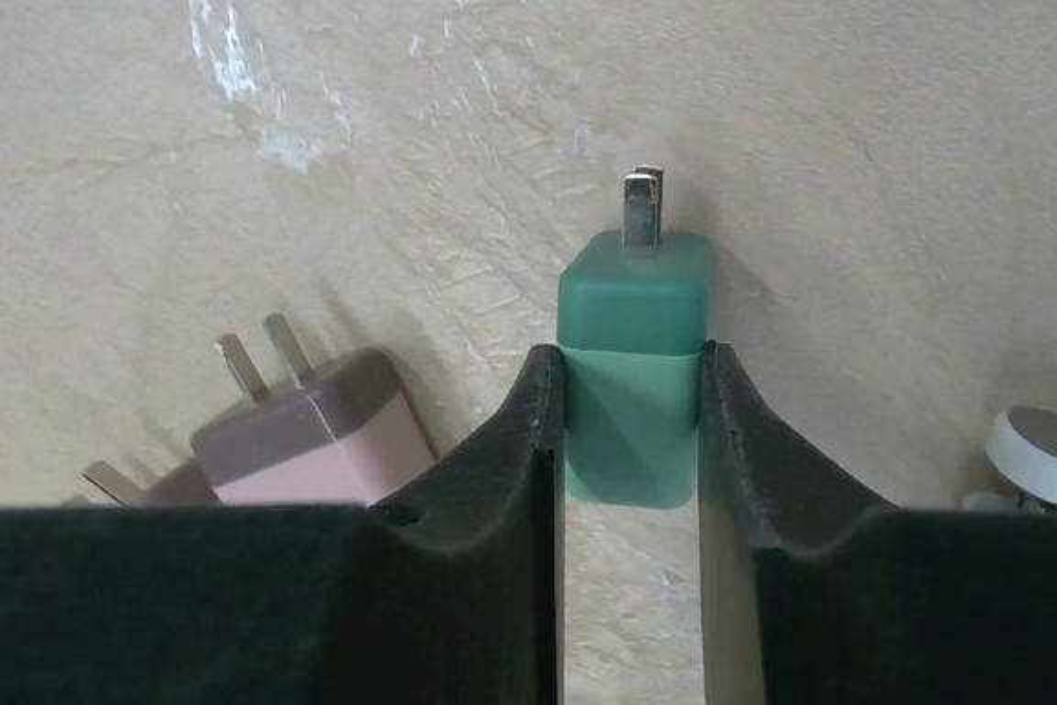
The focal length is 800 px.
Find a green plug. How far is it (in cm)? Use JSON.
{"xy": [634, 311], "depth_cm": 13.2}
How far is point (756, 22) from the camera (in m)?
0.165
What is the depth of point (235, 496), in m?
0.175
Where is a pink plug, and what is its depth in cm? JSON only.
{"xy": [312, 421], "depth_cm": 16.8}
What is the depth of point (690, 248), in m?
0.160
